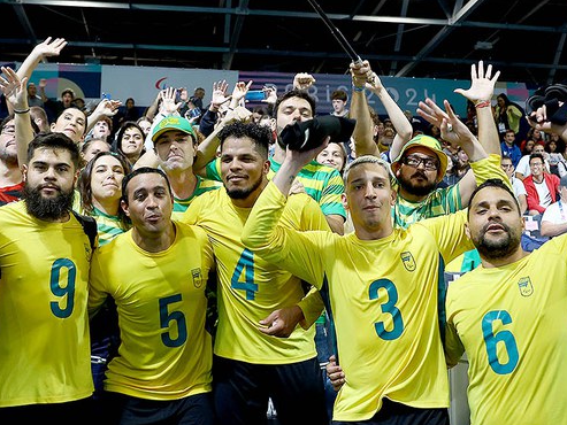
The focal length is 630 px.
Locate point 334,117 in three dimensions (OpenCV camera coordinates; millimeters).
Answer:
(241, -455, 3005)

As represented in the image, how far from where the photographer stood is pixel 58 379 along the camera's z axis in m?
3.16

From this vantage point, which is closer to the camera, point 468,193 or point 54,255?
point 54,255

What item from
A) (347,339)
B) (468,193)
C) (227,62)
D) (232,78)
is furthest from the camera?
(227,62)

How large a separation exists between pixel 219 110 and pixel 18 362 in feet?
11.9

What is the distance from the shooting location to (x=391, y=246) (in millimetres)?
3207

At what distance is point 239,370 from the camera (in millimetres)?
3387

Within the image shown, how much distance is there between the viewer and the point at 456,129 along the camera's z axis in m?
4.08

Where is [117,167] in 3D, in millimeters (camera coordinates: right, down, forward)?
(-1107, -303, 4120)

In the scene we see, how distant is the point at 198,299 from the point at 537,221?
6939 millimetres

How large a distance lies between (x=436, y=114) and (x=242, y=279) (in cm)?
181

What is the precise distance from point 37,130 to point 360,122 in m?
2.96

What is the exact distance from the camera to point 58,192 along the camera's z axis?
11.3ft

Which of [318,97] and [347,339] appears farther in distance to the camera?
[318,97]

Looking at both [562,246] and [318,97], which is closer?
[562,246]

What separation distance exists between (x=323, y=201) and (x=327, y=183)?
15 cm

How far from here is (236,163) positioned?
358 cm

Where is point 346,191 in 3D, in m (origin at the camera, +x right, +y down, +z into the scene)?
(0.33, -0.11, 3.33)

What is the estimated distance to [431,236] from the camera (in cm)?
331

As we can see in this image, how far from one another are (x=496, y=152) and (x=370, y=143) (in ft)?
2.92

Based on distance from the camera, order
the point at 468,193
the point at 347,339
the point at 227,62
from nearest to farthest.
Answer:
the point at 347,339
the point at 468,193
the point at 227,62

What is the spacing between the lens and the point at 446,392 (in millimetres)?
3036

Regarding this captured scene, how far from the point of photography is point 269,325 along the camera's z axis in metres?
3.28
